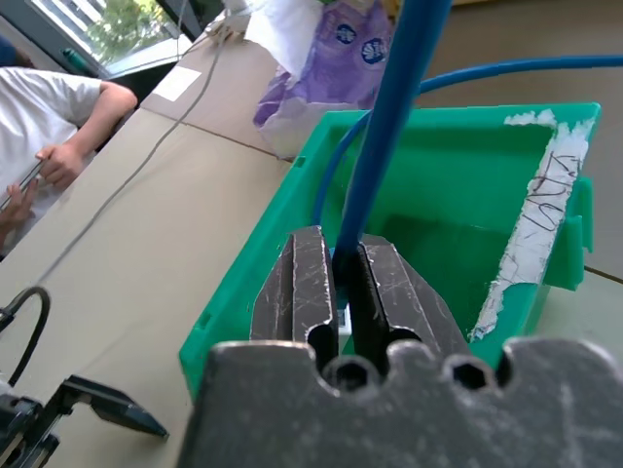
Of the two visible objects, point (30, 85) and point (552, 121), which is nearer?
point (552, 121)

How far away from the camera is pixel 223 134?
0.442m

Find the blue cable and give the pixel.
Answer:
[390, 126]

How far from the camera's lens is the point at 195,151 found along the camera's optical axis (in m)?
0.461

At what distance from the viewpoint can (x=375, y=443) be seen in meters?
0.035

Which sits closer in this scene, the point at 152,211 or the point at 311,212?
the point at 311,212

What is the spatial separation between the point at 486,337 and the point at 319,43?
244 mm

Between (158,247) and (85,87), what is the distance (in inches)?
25.21

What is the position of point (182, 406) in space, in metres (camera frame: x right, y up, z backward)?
(-0.081, -0.113, -0.249)

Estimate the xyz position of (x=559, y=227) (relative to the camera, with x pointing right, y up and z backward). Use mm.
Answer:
(78, 2, -118)

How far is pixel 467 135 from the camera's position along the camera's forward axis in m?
0.154

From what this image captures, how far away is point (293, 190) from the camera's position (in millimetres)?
195

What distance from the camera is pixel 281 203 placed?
193 millimetres

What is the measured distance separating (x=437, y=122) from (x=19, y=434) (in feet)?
0.909

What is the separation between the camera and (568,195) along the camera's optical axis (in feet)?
0.394

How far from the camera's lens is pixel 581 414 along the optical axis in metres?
0.038

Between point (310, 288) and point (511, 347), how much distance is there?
0.034 m
